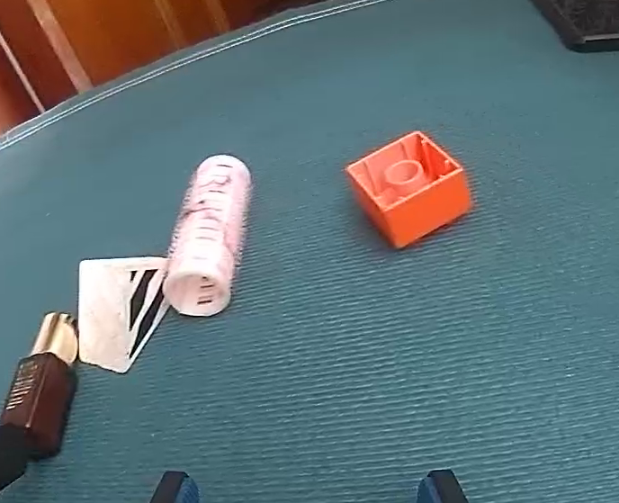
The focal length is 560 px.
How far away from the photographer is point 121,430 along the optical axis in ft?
0.57

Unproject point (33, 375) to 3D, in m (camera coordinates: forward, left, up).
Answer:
(0.183, 0.102, -0.043)

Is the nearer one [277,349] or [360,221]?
[277,349]

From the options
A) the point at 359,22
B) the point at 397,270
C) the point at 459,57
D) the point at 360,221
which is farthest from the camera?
the point at 359,22

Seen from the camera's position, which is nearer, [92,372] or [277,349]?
[277,349]

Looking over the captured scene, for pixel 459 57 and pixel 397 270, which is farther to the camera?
pixel 459 57

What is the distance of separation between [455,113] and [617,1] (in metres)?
0.17

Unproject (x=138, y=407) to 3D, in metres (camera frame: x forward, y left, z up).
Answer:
(0.179, 0.060, -0.053)

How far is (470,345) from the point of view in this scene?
0.15 meters

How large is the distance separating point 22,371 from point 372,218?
14.4 cm

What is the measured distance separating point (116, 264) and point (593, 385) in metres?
0.17

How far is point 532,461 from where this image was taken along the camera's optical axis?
12.1 centimetres

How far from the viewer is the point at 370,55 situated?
1.116 feet

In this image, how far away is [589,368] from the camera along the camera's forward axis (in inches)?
5.30

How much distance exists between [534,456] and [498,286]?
60 mm

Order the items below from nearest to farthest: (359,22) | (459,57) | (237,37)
(459,57) < (359,22) < (237,37)

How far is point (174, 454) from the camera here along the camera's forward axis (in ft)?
0.52

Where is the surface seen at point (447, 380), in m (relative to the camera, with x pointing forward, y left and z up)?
(0.148, -0.039, -0.035)

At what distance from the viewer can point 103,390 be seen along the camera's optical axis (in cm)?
19.1

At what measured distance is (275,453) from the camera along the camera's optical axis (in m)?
0.15

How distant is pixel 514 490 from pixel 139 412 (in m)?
0.12

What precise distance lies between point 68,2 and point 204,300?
0.48 meters

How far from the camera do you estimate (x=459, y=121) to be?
9.77 inches
